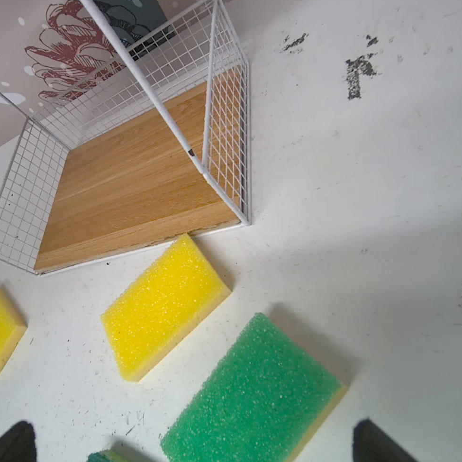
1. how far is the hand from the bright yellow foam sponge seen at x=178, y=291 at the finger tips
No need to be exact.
Roughly 181 millimetres
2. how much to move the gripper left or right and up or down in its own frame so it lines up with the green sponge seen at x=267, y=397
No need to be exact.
Right: 48 millimetres and down: 81 millimetres
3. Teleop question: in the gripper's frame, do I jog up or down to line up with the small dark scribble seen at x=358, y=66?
Up
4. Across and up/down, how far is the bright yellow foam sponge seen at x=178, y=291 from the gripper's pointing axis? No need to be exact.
Left: 11 millimetres and down: 62 millimetres
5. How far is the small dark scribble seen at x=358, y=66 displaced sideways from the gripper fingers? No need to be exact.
Right: 151 millimetres
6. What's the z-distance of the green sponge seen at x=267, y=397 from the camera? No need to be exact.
Roughly 203 millimetres
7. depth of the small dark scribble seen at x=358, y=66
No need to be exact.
Roughly 287 millimetres
